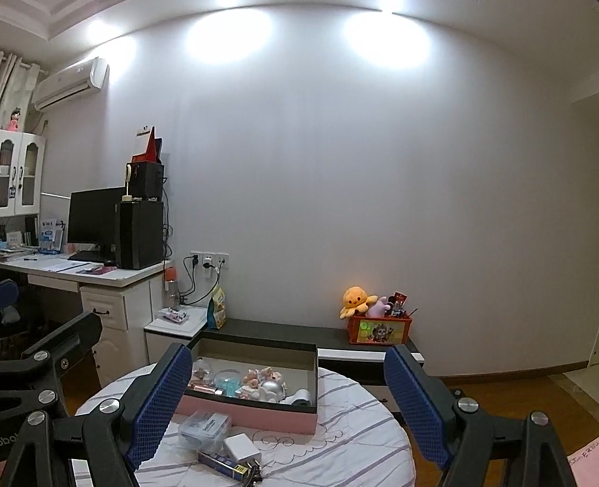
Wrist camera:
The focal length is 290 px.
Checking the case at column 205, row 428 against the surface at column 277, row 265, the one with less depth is the case at column 205, row 428.
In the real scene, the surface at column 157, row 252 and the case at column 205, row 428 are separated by 1.38 m, point to point.
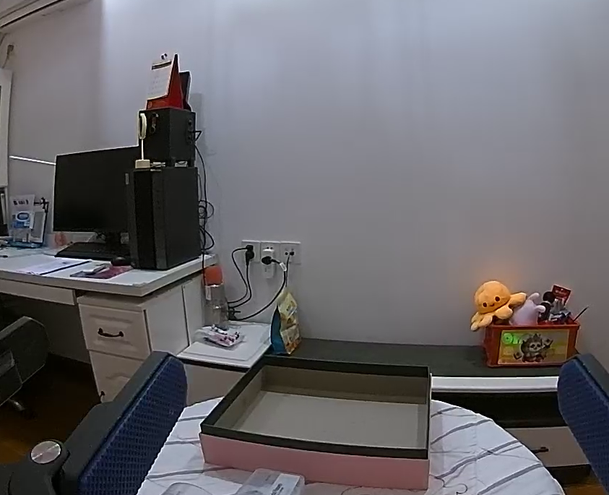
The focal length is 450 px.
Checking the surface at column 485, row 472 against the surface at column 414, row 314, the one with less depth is the surface at column 485, row 472.
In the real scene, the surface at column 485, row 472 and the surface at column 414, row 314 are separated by 1.21 m, point to point.
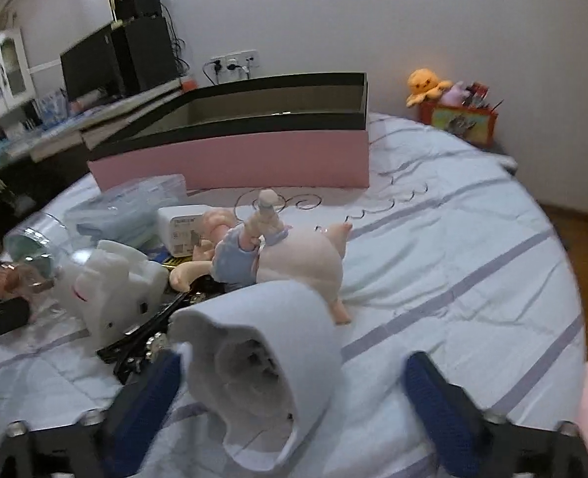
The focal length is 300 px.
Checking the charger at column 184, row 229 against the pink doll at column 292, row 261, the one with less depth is the pink doll.
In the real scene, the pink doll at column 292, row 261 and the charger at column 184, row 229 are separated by 0.07 m, point to point.
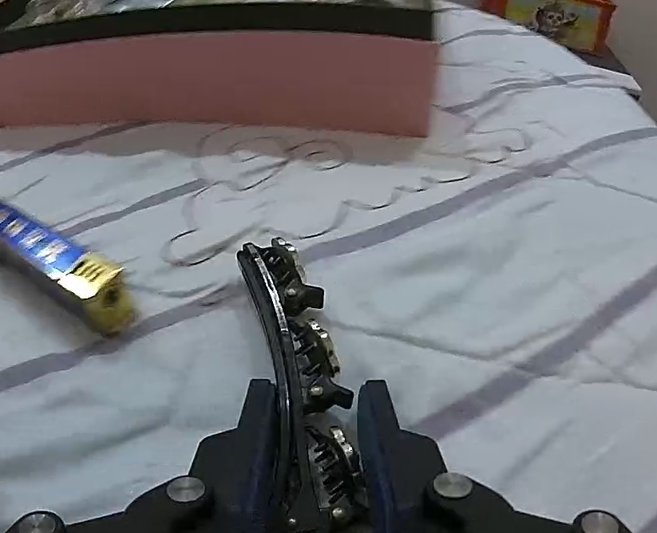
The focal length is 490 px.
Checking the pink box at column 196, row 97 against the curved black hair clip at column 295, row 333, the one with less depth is the curved black hair clip.
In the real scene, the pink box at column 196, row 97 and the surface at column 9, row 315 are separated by 0.12 m, point to point.
